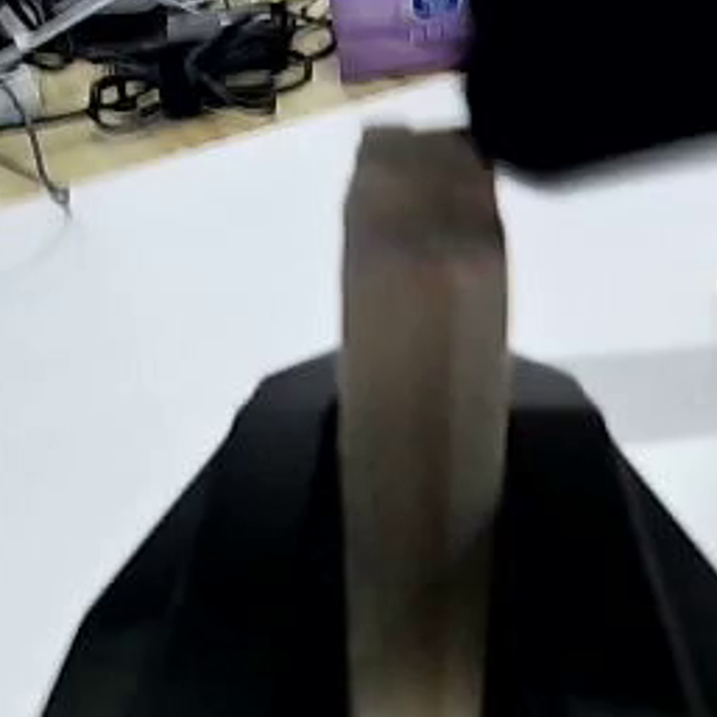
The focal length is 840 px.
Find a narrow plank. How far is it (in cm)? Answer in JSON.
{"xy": [422, 283], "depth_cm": 6.0}
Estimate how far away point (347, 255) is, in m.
0.062
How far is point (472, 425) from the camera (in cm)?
6.5
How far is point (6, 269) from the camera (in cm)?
34.1
